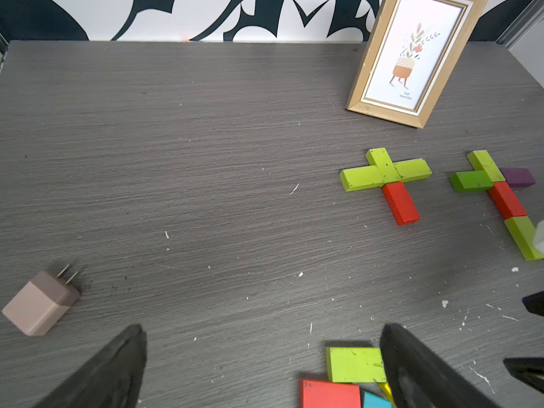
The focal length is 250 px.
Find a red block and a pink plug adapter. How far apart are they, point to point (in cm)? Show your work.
Red block: at (329, 402), depth: about 24.5 cm
Pink plug adapter: at (46, 296), depth: about 24.6 cm
Offset across the image: about 30.1 cm
Depth offset = 24.6 - 24.5 = 0.1 cm
Straight-line distance = sqrt(offset across the image^2 + depth offset^2) = sqrt(30.1^2 + 0.1^2) = 30.1 cm
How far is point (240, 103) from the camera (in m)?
0.432
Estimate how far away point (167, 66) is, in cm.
45.6
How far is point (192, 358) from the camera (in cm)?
26.0
